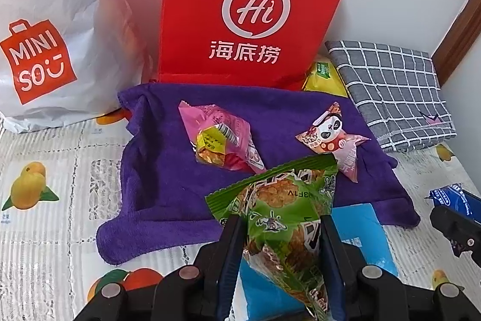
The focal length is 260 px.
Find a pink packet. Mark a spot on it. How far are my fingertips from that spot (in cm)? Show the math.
Where the fingertips would meet: pixel (277, 223), depth ~ 13.1 cm
Pink packet: pixel (219, 141), depth ~ 24.8 cm
Ahead = object depth - fingertip depth = 24.8 - 13.1 = 11.7 cm
Right of the fingertips ~ -5.5 cm
Down from the fingertips ~ -4.8 cm
Total distance = sqrt(ahead**2 + right**2 + down**2) = sqrt(11.7**2 + (-5.5)**2 + (-4.8)**2) = 13.8 cm
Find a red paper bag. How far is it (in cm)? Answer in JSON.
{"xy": [249, 7], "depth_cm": 28.0}
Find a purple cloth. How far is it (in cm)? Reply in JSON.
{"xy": [164, 184], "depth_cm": 26.9}
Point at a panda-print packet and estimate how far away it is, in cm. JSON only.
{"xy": [332, 139], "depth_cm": 35.1}
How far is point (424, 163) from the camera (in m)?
0.45
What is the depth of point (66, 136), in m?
0.26
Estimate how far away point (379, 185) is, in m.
0.35
